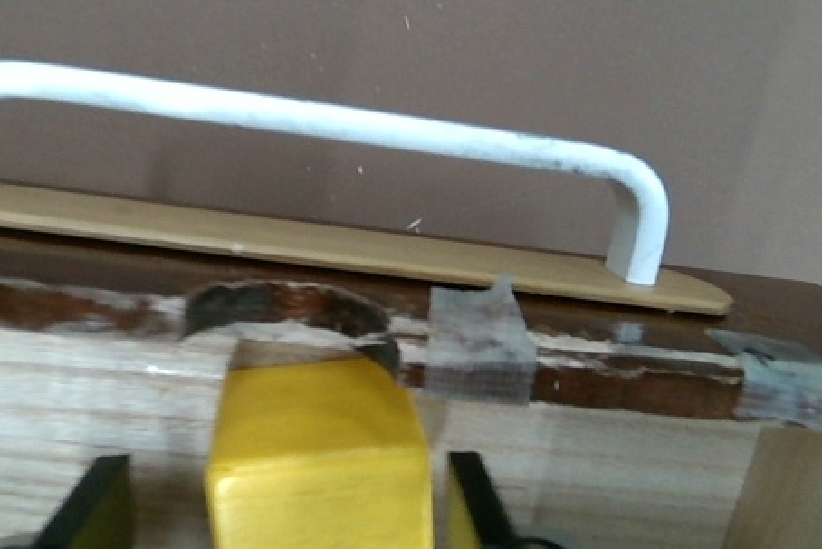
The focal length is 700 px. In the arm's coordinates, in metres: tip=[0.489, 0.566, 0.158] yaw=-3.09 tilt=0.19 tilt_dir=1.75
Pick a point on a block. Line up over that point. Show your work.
Block: at (317, 499)
Going straight down, the gripper lands at: (289, 479)
Offset right in the picture ≈ 0.006 m
Offset up in the picture ≈ 0.006 m, ignoring height (the point only appears below the landing spot because of the viewpoint)
Picture right, in the arm's axes = (cos(yaw), sin(yaw)) = (cos(-3.09), sin(-3.09)) = (-0.999, -0.052)
Picture up, in the arm's axes = (-sin(yaw), cos(yaw)) = (0.052, -0.999)
Move = offset right × picture right + offset up × picture up = 0.006 × (-0.999, -0.052) + 0.006 × (0.052, -0.999) = (-0.006, -0.006) m
Goal = tip + move = (0.489, 0.566) + (-0.006, -0.006) = (0.483, 0.560) m
Distance to move = √((-0.006)² + (-0.006)²) = 0.008 m
Lined up already (within 0.02 m)? 0.008 < 0.02, so yes
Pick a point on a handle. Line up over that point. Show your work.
Handle: at (296, 122)
Going straight down, the gripper lands at: (289, 479)
Offset right in the picture ≈ 0.003 m
Offset up in the picture ≈ 0.082 m
Picture right, in the arm's axes = (cos(yaw), sin(yaw)) = (cos(-3.09), sin(-3.09)) = (-0.999, -0.052)
Picture up, in the arm's axes = (-sin(yaw), cos(yaw)) = (0.052, -0.999)
Move = offset right × picture right + offset up × picture up = 0.003 × (-0.999, -0.052) + 0.082 × (0.052, -0.999) = (0.001, -0.082) m
Goal = tip + move = (0.489, 0.566) + (0.001, -0.082) = (0.490, 0.484) m
Distance to move = √(0.001² + (-0.082)²) = 0.082 m
Lined up already (within 0.02 m)? 0.082 ≥ 0.02, so no
